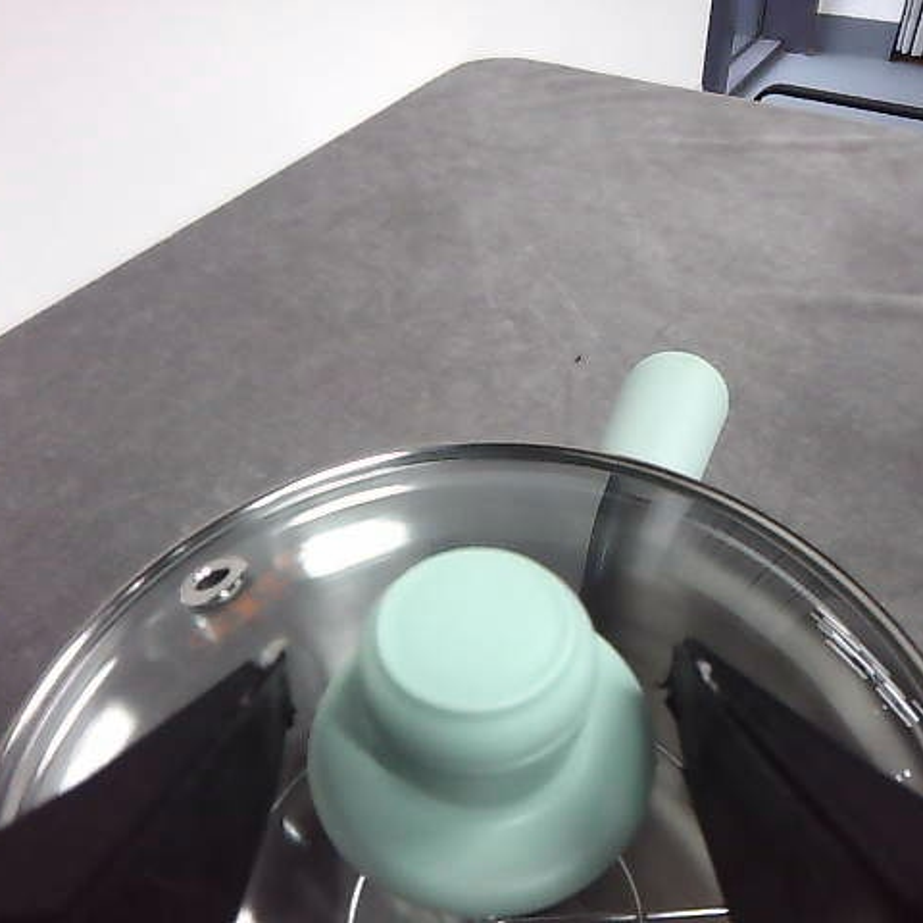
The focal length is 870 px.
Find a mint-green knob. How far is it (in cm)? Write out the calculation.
Pixel: (485, 752)
Edge pixels: (352, 659), (632, 830)
Apparent span = sqrt((632 - 352)**2 + (830 - 659)**2) = 328 px
Actual span ~ 4.3 cm
Distance from the camera = focal length * actual span / apparent span = 870 * 4.3 / 328 = 11.4 cm
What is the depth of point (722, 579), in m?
0.180
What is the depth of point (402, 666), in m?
0.108
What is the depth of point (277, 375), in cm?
45.4
